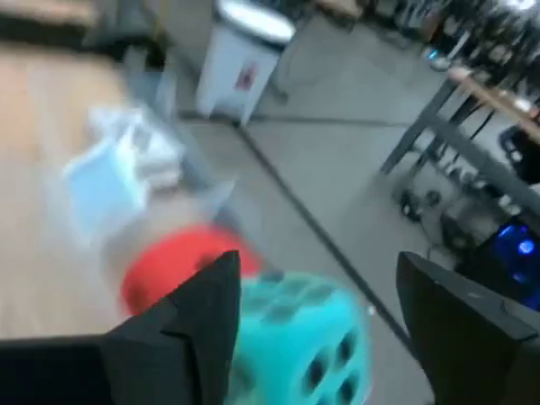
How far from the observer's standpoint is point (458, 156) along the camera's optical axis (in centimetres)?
242.5

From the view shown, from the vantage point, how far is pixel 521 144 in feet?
6.967

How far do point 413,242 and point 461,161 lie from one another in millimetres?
735

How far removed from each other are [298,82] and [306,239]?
1.968 meters

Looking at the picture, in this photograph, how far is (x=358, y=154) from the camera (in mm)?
2757

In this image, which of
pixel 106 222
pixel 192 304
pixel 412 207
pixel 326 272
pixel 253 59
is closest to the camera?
pixel 192 304

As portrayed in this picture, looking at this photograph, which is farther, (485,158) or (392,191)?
(392,191)

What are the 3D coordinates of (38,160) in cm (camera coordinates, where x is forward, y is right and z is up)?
(38.0, -23.4, 4.3)

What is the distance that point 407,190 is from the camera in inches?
100.05

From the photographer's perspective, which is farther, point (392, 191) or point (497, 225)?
point (392, 191)

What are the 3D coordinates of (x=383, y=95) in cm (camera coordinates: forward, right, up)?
(408.9, 129.4, 122.6)

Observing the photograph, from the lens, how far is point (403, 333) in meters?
1.622

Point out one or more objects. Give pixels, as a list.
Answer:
- cyan die [291, 326]

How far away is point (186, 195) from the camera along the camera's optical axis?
0.406 m

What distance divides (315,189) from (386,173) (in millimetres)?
811

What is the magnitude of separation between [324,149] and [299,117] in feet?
1.251

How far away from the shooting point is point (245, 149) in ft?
7.244

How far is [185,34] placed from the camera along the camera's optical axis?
289.1 centimetres
